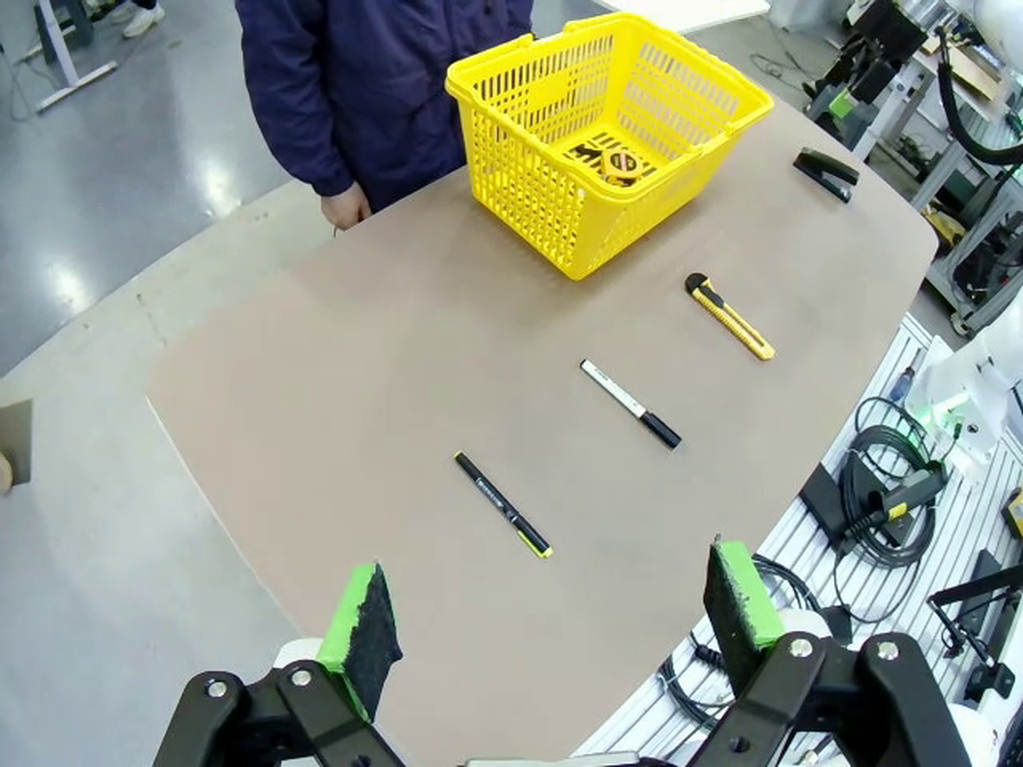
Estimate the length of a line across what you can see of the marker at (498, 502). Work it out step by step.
Actual size ≈ 13.4 cm
Edge pixels: (455, 455), (548, 556)
Size in the image = √((548 − 455)² + (556 − 455)²) = 137 px
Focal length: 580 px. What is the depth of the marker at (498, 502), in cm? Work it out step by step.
Depth = focal length × actual size ÷ size in the image = 580 × 13.4 ÷ 137 = 56.7 cm
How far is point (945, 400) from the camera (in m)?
0.802
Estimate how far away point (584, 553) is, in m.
0.539
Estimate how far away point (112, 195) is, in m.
1.799
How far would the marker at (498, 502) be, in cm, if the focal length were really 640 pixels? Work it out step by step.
Depth = focal length × actual size ÷ size in the image = 640 × 13.4 ÷ 137 = 62.6 cm
